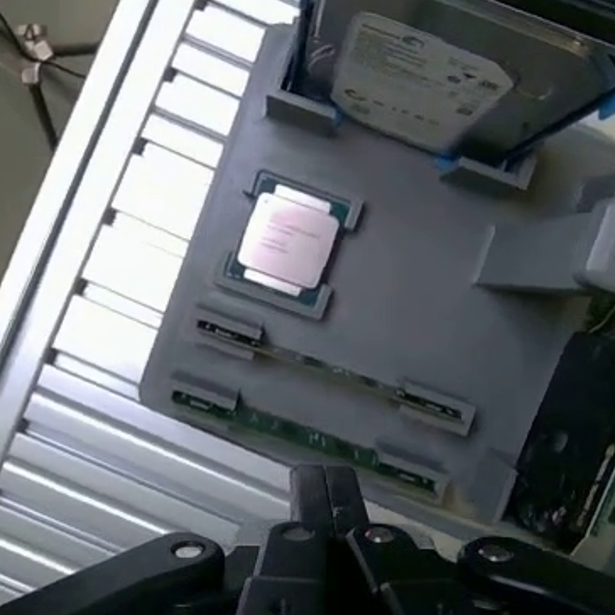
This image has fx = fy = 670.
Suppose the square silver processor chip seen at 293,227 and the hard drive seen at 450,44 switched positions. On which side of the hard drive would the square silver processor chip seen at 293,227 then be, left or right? Right.
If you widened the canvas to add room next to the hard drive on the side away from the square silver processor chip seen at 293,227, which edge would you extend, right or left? Right.
